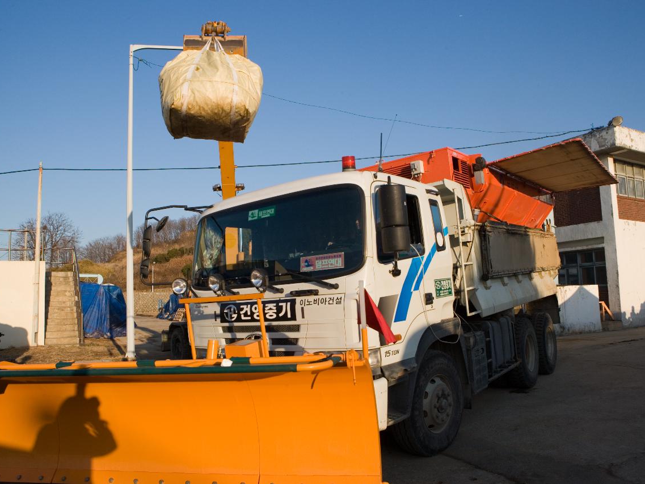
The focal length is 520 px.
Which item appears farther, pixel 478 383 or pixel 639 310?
pixel 639 310

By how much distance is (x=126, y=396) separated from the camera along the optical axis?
389cm

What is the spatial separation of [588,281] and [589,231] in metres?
1.97

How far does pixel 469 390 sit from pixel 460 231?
1.70m

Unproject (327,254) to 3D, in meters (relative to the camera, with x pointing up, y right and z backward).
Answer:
(-0.10, 0.04, -4.36)

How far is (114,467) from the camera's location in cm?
386

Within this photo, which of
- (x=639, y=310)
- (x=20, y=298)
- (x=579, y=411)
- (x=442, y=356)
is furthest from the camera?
(x=639, y=310)

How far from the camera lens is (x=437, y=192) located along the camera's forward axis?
552 cm

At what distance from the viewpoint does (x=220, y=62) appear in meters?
4.14

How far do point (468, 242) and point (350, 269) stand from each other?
2.25 metres

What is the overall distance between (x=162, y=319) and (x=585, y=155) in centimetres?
2386

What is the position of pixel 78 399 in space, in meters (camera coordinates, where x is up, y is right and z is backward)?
(-1.21, -1.87, -4.01)

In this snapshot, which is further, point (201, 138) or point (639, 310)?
point (639, 310)

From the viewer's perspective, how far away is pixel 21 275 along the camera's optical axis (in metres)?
15.2

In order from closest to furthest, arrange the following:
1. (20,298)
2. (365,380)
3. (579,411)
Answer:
1. (365,380)
2. (579,411)
3. (20,298)

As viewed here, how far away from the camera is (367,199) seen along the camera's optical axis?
4381mm

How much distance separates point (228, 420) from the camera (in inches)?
147

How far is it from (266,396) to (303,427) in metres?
0.33

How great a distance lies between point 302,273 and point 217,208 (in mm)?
1552

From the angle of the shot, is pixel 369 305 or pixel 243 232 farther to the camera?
pixel 243 232

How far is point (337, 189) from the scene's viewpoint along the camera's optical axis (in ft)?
14.9

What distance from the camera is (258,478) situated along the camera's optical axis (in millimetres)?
3560

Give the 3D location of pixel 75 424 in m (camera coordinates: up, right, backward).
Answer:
(-1.40, -1.91, -4.02)
